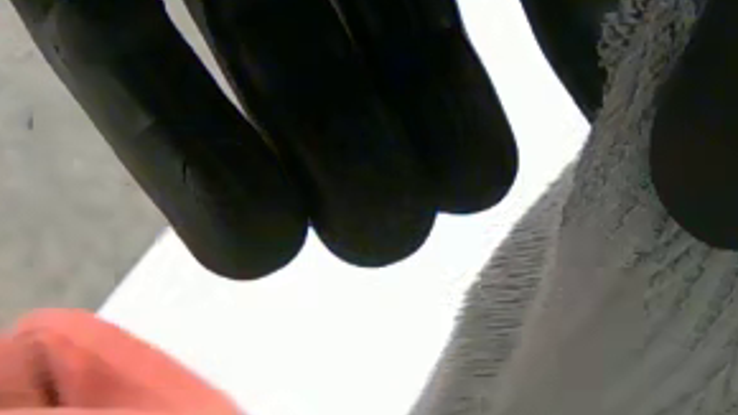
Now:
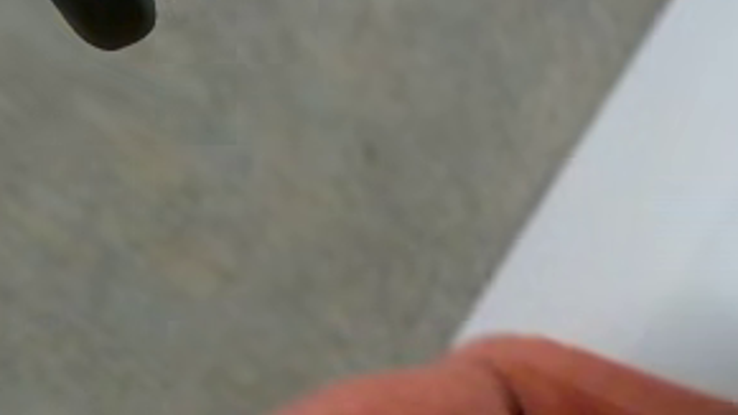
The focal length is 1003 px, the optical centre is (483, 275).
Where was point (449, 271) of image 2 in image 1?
[108, 242]
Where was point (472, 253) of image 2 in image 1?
[134, 228]
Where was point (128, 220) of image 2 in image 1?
out of view
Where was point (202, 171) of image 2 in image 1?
out of view
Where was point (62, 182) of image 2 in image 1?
out of view
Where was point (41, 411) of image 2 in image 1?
out of view
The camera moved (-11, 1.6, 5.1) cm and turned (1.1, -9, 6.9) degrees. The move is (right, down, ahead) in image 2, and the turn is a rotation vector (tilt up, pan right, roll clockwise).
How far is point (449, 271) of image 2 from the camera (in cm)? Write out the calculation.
In image 1: (108, 242)
Lens distortion: small
With the camera's turn undone = (108, 242) rotated by (-1.1, 9, -6.9) degrees = (279, 296)
Disparity in x = 279 - 449 = -170 px
Pixels from centre = 279 - 483 = -204 px
Depth = (focal length · move right - pixels from centre · move ahead) / disparity = (1003 · (-11) - (-204) · 5.1) / (-170) = (-11033 - (-1040.4)) / (-170) = -9992.6 / (-170) = 58.8 cm
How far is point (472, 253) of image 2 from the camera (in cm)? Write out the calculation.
In image 1: (134, 228)
Lens distortion: small
With the camera's turn undone = (134, 228) rotated by (-1.1, 9, -6.9) degrees = (301, 280)
Disparity in x = 301 - 472 = -171 px
Pixels from centre = 301 - 483 = -182 px
Depth = (focal length · move right - pixels from centre · move ahead) / disparity = (1003 · (-11) - (-182) · 5.1) / (-171) = (-11033 - (-928.2)) / (-171) = -10104.8 / (-171) = 59.1 cm
